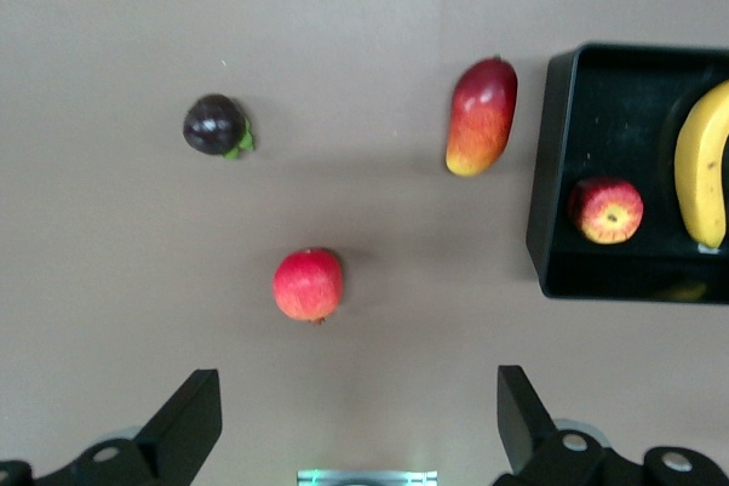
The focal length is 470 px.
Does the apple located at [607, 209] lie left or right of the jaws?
right

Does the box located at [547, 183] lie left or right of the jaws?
right

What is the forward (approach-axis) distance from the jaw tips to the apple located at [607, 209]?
30.8 centimeters

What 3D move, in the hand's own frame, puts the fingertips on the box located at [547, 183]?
16.3 centimeters right, then 5.3 centimeters up, then 30.0 centimeters forward

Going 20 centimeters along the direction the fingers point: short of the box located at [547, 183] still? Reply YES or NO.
YES

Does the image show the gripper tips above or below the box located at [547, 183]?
below

